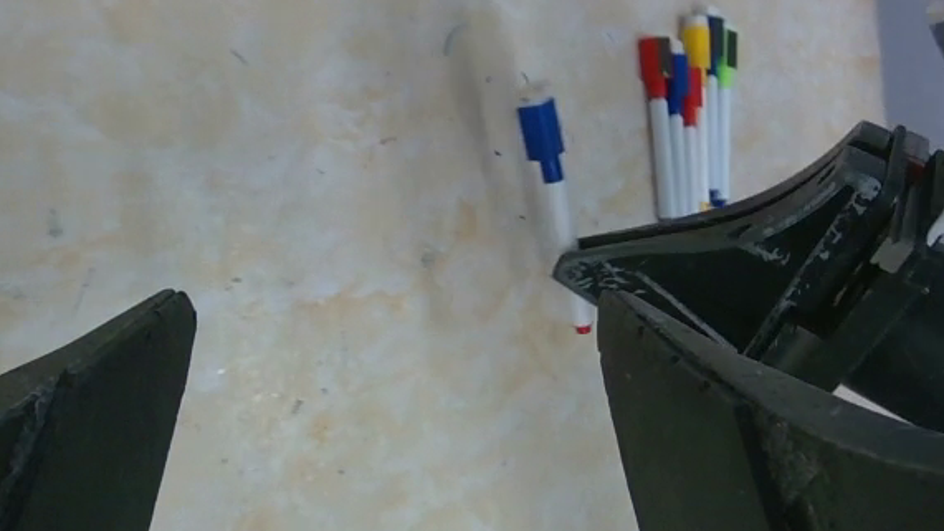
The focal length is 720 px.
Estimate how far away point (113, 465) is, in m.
0.107
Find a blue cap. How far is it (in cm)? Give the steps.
Position in the image: (538, 116)
Opposite edges: (535, 103), (551, 183)
Size in the image = √((551 - 535)² + (183 - 103)²) = 82 px
Real size ≈ 3.4 cm
Distance from the camera = focal length · real size / size in the image = 720 · 3.4 / 82 = 29.9 cm
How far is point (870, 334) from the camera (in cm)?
21.0
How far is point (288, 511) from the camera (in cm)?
28.7
